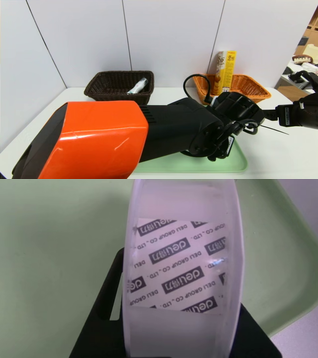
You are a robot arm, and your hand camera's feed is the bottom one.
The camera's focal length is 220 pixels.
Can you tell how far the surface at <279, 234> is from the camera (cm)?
17.4 cm
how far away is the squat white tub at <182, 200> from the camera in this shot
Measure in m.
0.085 m
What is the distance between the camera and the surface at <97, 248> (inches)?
6.6 in
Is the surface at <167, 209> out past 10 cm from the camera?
no
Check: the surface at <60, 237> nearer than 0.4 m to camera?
yes
